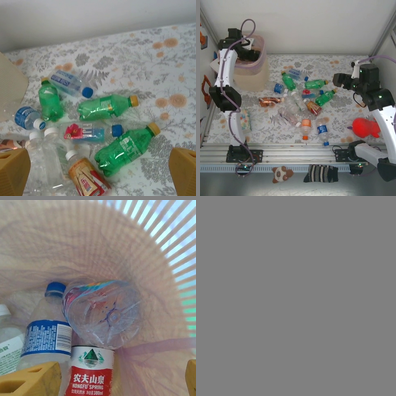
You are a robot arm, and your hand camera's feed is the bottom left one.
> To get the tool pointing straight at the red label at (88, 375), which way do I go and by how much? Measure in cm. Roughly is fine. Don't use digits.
four centimetres left and nine centimetres down
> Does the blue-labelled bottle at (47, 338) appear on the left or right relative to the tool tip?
left
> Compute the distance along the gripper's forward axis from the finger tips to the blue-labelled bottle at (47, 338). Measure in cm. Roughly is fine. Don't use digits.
nine centimetres
